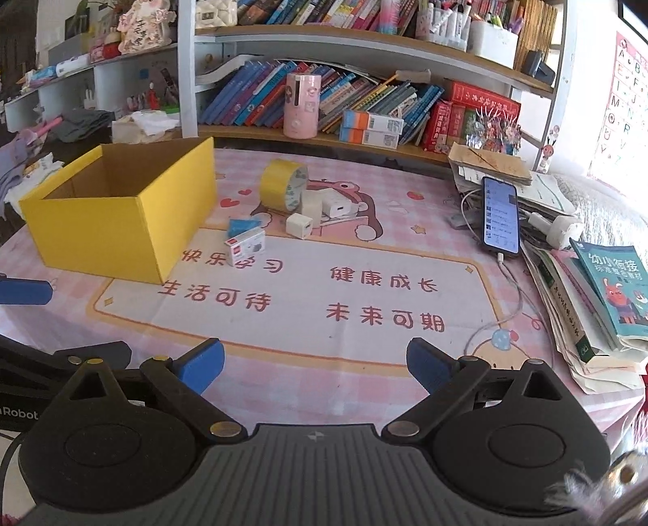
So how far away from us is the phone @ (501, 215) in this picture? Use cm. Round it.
Looks like 45 cm.
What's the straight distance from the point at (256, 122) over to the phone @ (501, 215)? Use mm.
About 654 mm, straight-line.
